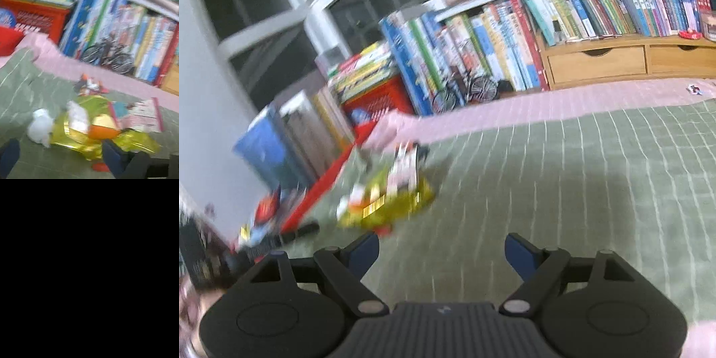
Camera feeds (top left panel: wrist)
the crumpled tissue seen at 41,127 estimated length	1.8 inches
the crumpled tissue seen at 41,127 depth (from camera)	9.1 inches
